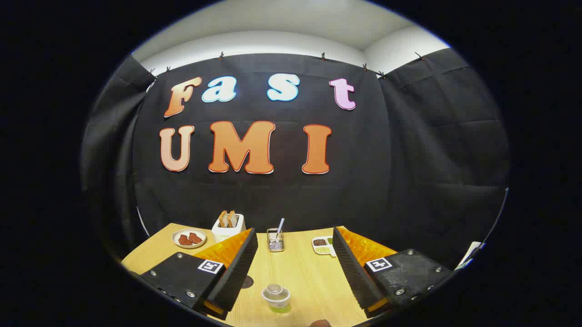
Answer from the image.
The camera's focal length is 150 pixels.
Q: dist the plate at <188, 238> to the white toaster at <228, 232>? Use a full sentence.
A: Between the plate at <188, 238> and the white toaster at <228, 232>, the distance is 33.3 centimetres.
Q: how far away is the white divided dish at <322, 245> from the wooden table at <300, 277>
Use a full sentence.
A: Measured in 3D, the distance from the wooden table at <300, 277> to the white divided dish at <322, 245> is 23.8 centimetres.
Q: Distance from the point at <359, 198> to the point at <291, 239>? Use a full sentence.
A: The point at <291, 239> and the point at <359, 198> sit about 48.4 centimetres from each other.
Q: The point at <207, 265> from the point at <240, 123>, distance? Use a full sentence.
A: distance from the point at <207, 265> to the point at <240, 123> is roughly 79.7 centimetres
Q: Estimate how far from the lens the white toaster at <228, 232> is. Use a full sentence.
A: Measured from the camera, the white toaster at <228, 232> is 47.9 centimetres away.
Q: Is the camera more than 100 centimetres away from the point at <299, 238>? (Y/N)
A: N
